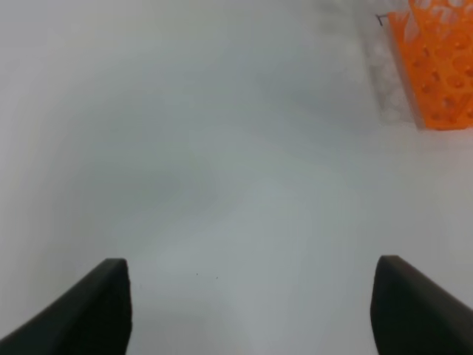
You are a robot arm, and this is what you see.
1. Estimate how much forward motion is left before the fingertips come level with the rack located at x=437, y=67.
Approximately 0.289 metres.
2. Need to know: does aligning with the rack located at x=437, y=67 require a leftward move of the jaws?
no
